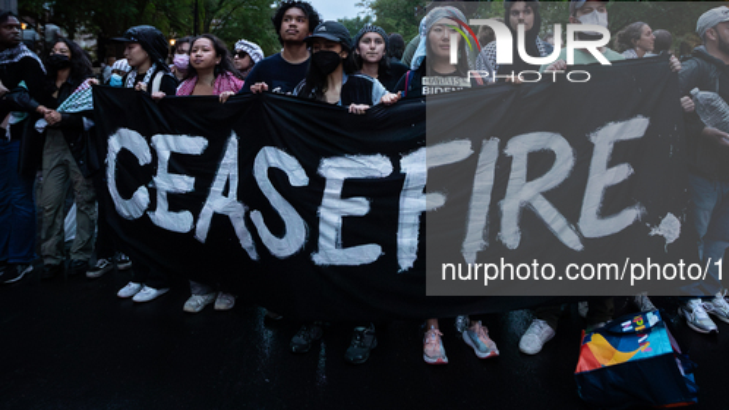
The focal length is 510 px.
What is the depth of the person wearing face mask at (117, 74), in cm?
608.6
